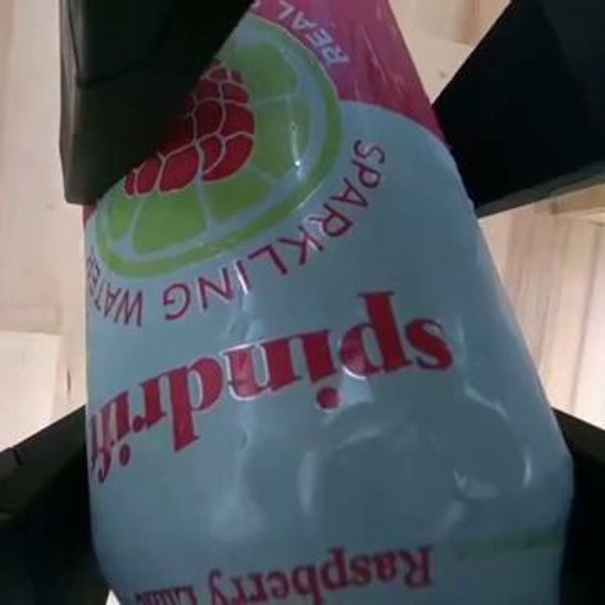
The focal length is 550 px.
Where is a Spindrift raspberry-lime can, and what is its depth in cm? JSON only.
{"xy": [330, 462], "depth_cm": 5.9}
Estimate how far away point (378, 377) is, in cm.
6.2
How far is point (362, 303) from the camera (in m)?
0.066
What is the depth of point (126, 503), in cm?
6.7
